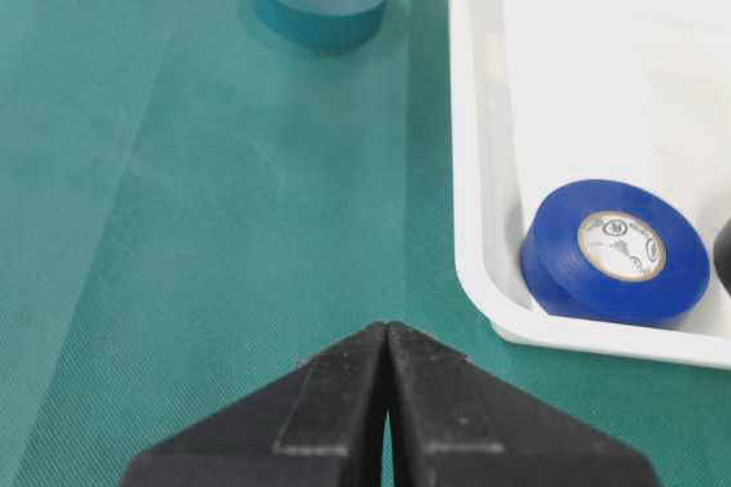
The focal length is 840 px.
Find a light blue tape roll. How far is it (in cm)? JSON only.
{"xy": [318, 20], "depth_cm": 41.5}
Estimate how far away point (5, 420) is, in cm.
28.3
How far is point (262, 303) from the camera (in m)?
0.33
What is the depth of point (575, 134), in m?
0.42
